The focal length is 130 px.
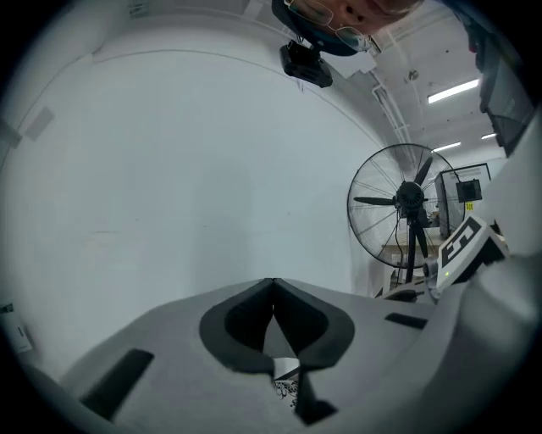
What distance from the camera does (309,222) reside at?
654mm

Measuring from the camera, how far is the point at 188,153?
15.97 inches

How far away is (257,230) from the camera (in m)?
0.512

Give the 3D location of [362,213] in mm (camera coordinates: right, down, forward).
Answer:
(641, -26, 785)

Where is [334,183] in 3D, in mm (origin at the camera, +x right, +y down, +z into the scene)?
(429, -229, 810)

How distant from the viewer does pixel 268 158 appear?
0.576m

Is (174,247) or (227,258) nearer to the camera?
(174,247)

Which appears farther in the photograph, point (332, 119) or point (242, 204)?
point (332, 119)

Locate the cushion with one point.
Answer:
[286,389]

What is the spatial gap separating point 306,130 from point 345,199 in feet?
1.838

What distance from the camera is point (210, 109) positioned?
452 millimetres

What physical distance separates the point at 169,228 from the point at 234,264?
26.0 centimetres

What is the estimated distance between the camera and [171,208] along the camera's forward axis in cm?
36.8

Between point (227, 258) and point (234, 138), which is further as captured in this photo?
point (234, 138)

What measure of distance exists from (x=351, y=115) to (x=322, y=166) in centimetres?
134.5

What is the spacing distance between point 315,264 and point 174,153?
2.697 feet

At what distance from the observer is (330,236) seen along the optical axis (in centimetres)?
73.0

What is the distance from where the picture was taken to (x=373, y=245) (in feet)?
2.414
